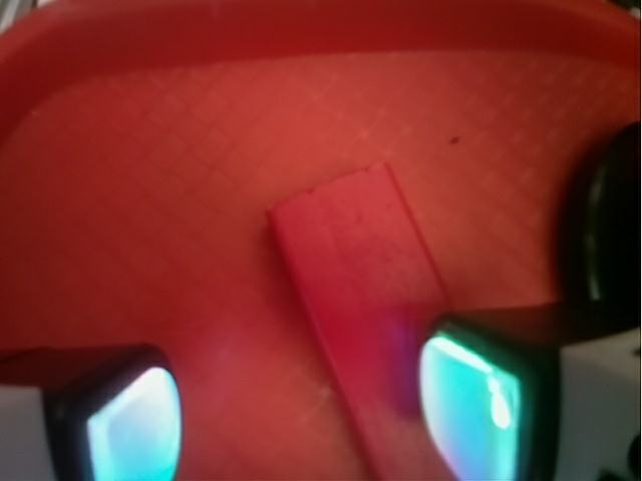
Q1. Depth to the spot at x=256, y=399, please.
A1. 79 millimeters

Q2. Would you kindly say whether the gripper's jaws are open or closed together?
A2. The gripper's jaws are open, with a gap between them.

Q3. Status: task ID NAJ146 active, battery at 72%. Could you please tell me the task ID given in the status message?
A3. The task ID is NAJ146.

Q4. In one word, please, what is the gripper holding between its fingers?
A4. Nothing

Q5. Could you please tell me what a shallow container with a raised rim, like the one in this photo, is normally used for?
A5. Holding or carrying items

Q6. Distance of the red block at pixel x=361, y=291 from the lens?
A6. 72 millimeters

